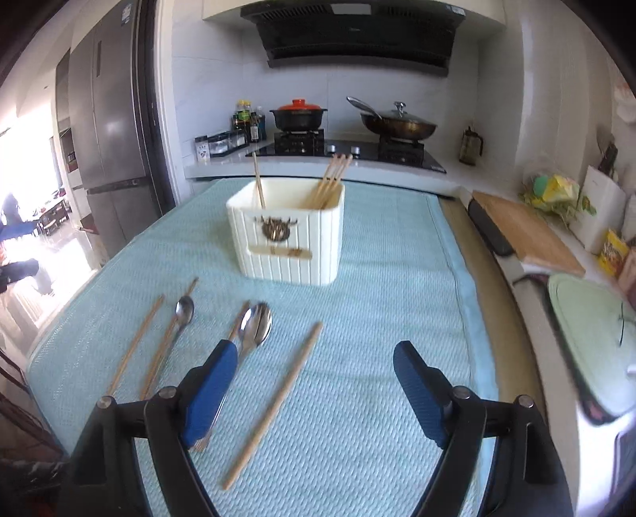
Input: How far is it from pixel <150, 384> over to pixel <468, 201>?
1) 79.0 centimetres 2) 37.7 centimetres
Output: 1
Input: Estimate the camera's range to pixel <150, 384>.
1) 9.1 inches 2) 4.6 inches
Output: 1
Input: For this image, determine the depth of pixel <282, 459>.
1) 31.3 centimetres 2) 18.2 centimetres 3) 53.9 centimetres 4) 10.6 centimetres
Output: 2
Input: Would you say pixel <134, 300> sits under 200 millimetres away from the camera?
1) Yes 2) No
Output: 2
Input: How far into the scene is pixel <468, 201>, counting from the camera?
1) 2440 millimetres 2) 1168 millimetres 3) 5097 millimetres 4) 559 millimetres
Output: 4
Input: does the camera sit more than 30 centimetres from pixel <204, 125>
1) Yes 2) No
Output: 1
